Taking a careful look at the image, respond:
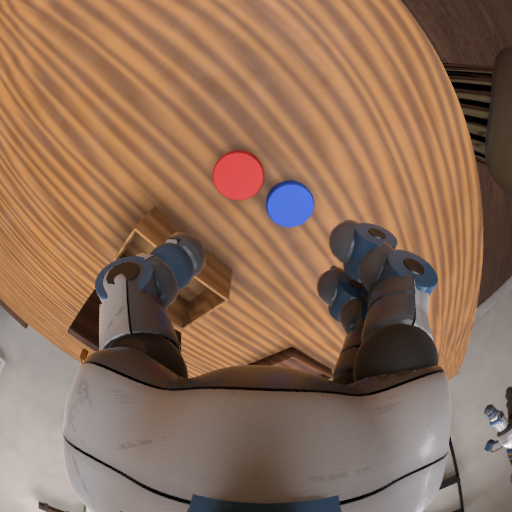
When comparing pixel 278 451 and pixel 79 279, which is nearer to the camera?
pixel 278 451

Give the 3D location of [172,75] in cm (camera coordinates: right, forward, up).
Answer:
(-7.4, 13.7, 16.0)

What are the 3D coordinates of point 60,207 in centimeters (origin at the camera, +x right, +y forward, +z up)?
(-26.2, 20.5, 6.5)

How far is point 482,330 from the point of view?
170.7cm

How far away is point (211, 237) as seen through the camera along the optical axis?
9.35 inches

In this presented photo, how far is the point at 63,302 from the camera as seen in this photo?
0.32 m

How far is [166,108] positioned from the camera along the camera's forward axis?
0.15m

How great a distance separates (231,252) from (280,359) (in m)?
0.24

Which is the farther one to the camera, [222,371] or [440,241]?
[440,241]

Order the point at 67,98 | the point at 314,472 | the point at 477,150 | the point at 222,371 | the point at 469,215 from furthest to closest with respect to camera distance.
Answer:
1. the point at 477,150
2. the point at 469,215
3. the point at 67,98
4. the point at 222,371
5. the point at 314,472

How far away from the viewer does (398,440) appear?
2.4cm

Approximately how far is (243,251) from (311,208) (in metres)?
0.09

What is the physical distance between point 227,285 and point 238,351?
8.09 inches

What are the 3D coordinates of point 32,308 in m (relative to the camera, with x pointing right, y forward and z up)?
(-0.603, 0.355, -0.142)

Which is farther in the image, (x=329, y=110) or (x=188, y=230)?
(x=188, y=230)

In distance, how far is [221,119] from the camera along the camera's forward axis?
6.50 inches

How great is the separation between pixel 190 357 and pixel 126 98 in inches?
17.49

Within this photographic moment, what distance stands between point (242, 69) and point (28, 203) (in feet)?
1.14

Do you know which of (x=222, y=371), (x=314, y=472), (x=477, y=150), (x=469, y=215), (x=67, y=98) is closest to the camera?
(x=314, y=472)

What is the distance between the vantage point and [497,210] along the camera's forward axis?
1067mm

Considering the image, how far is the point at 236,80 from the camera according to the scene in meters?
0.14

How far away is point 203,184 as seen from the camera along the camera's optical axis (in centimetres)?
20.2

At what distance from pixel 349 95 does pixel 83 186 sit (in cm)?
29.8
